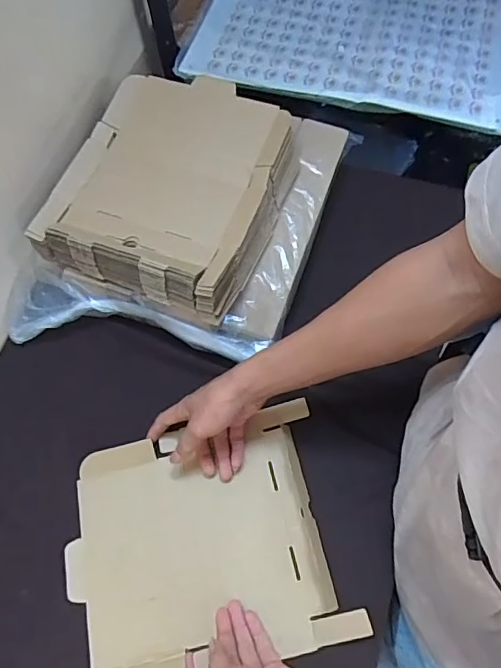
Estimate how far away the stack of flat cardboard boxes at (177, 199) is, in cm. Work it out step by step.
Endpoints: (224, 81), (121, 290)
True size ≈ 30.3 cm
Size in pixels = √((224 - 121)² + (290 - 81)²) = 233 px
Focal length ≈ 500 px
Depth = focal length · true size / size in pixels = 500 · 30.3 / 233 = 65.0 cm
